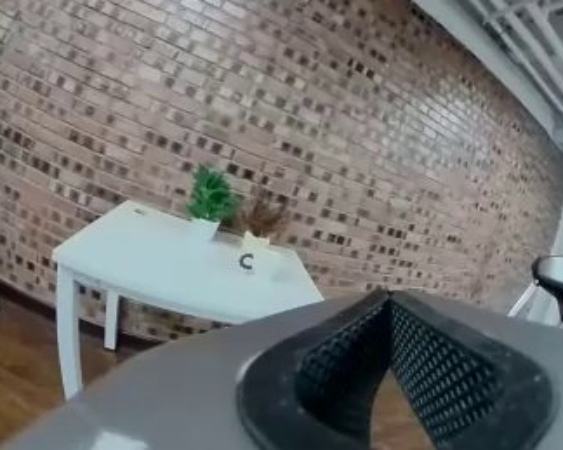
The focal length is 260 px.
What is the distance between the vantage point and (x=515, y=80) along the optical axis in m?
1.318

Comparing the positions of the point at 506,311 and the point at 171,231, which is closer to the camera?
the point at 171,231

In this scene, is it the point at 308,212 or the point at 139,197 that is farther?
the point at 308,212

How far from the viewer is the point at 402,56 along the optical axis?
3.851 feet

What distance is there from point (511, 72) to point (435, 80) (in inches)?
36.42

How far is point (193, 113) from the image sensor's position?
1132 millimetres

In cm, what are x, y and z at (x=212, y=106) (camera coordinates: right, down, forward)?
(-32.6, -50.0, 113.4)

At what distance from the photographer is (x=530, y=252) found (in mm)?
1916

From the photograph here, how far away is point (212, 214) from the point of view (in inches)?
41.39

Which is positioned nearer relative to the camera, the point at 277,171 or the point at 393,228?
the point at 277,171

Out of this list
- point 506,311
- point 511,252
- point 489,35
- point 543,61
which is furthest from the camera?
point 506,311

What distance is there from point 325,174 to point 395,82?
2.185 ft

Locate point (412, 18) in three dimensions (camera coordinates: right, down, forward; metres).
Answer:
(0.686, -1.225, 1.104)

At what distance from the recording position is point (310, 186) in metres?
1.314

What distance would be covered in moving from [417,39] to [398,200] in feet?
3.334

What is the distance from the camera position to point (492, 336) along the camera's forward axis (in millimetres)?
64

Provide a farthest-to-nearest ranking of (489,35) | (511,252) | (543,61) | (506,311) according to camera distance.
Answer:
(506,311)
(511,252)
(489,35)
(543,61)

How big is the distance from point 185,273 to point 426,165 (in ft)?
4.517

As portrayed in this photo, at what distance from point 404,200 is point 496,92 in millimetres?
1197

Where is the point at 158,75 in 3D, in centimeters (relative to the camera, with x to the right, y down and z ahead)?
(-57.1, -60.2, 106.1)

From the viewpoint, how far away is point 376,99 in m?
1.230

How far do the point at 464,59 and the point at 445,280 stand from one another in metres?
1.644

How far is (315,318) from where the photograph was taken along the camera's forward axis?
9.7 centimetres
